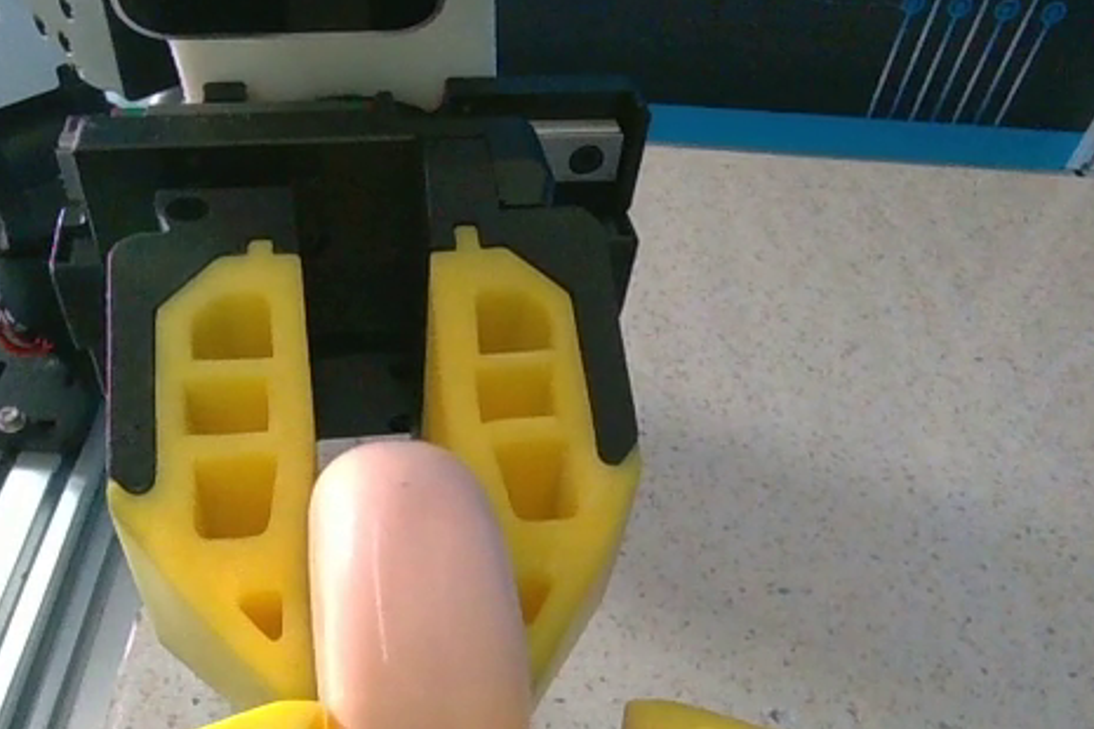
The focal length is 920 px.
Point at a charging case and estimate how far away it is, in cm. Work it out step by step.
Position in the image: (417, 654)
Endpoints: (315, 678), (525, 645)
Size in pixels = sqrt((525 - 315)**2 + (678 - 645)**2) = 213 px
Real size ~ 2.2 cm
Distance from the camera = focal length * real size / size in pixels = 920 * 2.2 / 213 = 9.5 cm
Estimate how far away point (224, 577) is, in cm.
10.9
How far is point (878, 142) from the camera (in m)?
0.761
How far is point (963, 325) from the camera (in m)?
0.580
